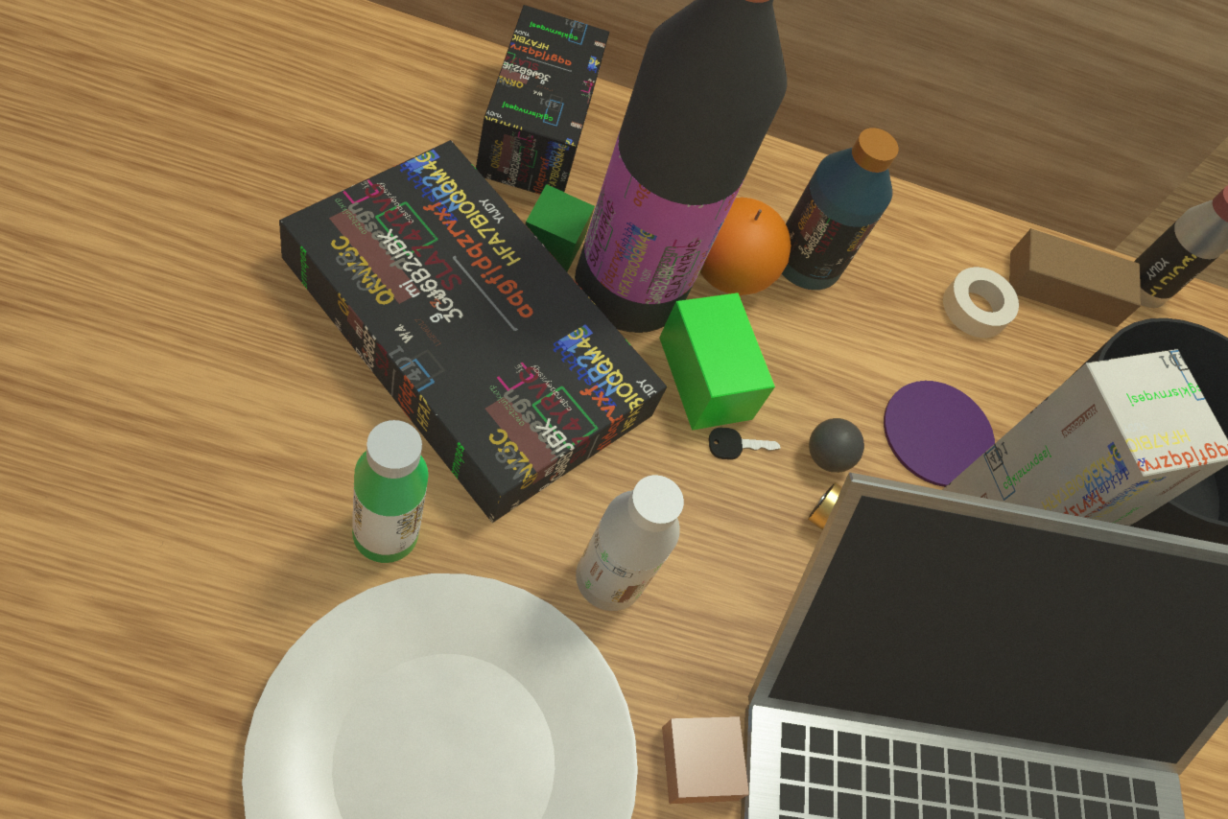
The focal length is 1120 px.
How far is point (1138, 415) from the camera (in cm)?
64.7
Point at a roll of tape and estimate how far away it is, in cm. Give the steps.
Pixel: (974, 315)
Edge pixels: (955, 278), (1004, 326)
Apparent span = sqrt((1004 - 955)^2 + (326 - 278)^2) = 69 px
Actual span ≈ 5.6 cm
Depth = focal length * actual span / apparent span = 1120 * 5.6 / 69 = 90.9 cm
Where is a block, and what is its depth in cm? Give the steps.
Pixel: (704, 760)
Edge pixels: (701, 718), (709, 802)
Apparent span = sqrt((709 - 701)^2 + (802 - 718)^2) = 84 px
Actual span ≈ 4.9 cm
Depth = focal length * actual span / apparent span = 1120 * 4.9 / 84 = 65.3 cm
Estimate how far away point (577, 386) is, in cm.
76.6
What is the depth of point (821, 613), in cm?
67.6
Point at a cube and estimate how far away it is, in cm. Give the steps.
Pixel: (560, 223)
Edge pixels: (531, 213), (584, 240)
Apparent span = sqrt((584 - 531)^2 + (240 - 213)^2) = 59 px
Actual span ≈ 4.4 cm
Depth = focal length * actual span / apparent span = 1120 * 4.4 / 59 = 83.5 cm
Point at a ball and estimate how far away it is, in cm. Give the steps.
Pixel: (836, 445)
Edge pixels: (809, 445), (863, 445)
Apparent span = 863 - 809 = 54 px
Actual span ≈ 3.9 cm
Depth = focal length * actual span / apparent span = 1120 * 3.9 / 54 = 80.9 cm
